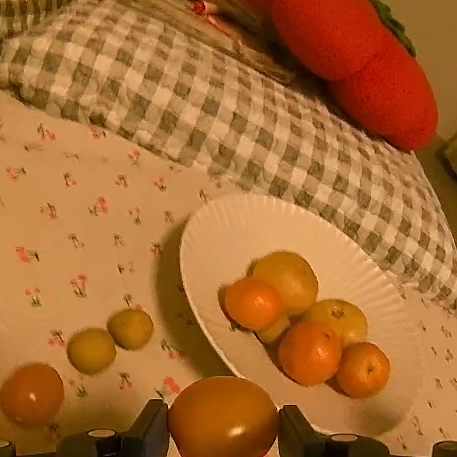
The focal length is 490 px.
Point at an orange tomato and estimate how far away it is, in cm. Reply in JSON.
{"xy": [223, 434], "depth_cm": 13.9}
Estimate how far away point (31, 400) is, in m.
0.222
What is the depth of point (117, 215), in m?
0.356
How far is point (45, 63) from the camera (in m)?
0.357
